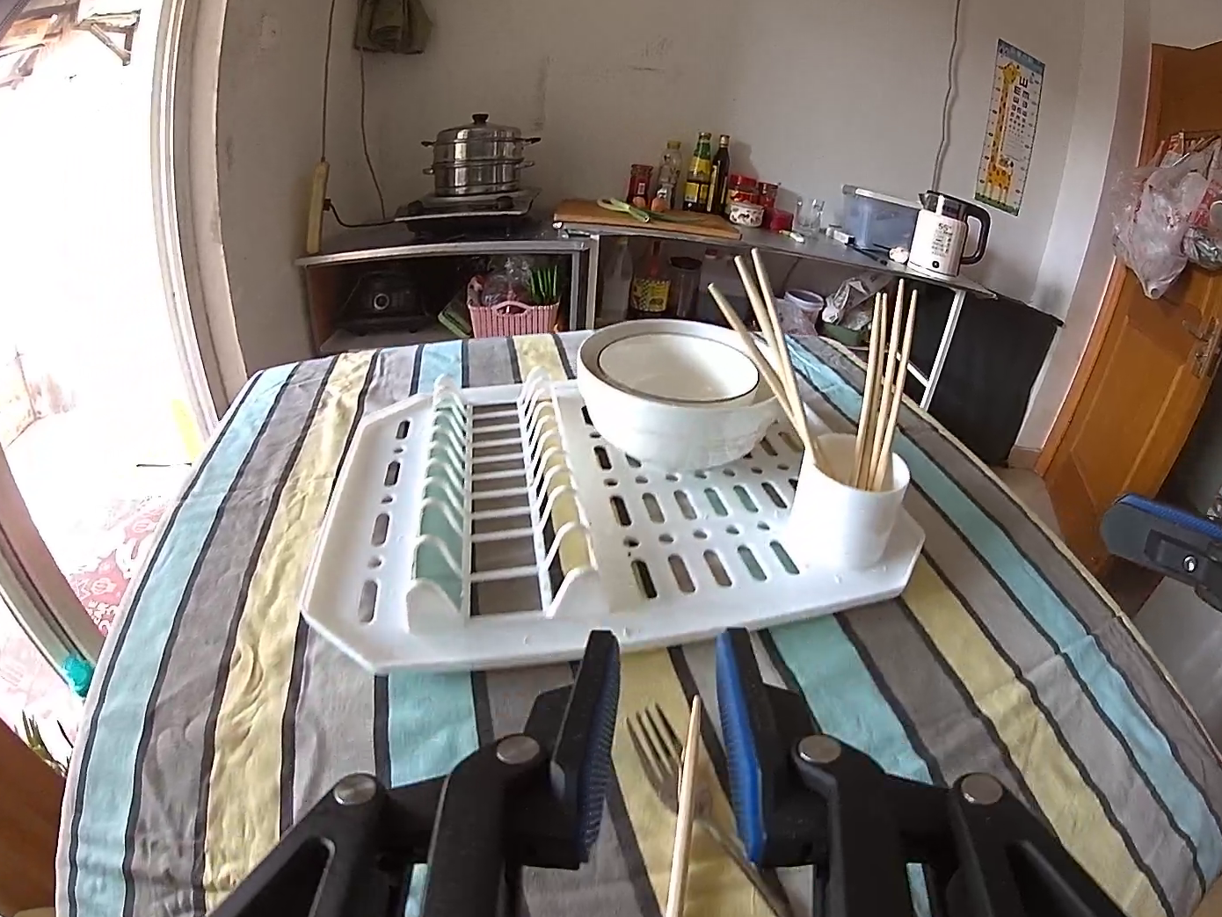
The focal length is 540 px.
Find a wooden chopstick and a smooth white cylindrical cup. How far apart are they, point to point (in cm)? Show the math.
Wooden chopstick: at (694, 721), depth ≈ 24.1 cm
Smooth white cylindrical cup: at (840, 526), depth ≈ 30.8 cm
Offset across the image ≈ 12.7 cm
Depth offset = 30.8 - 24.1 = 6.7 cm
Total distance = sqrt(offset across the image^2 + depth offset^2) = sqrt(12.7^2 + 6.7^2) = 14.4 cm
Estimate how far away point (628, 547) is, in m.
0.337
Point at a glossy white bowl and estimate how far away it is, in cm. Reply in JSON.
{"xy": [670, 435], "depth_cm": 34.2}
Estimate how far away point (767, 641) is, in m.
0.289
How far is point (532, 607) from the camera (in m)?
0.284
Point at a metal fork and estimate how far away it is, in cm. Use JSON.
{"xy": [655, 737], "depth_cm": 23.8}
